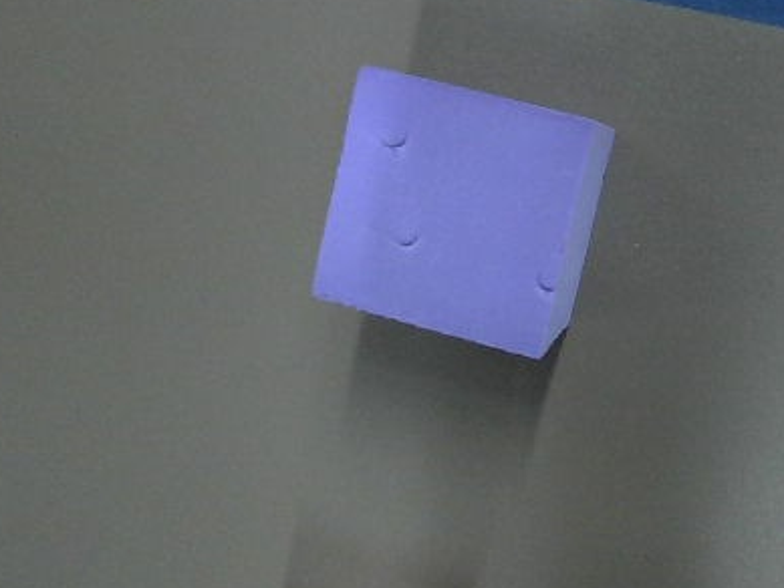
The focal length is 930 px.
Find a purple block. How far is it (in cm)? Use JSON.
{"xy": [466, 188], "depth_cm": 22.7}
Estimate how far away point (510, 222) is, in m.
0.23
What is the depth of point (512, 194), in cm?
22.5
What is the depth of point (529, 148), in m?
0.22
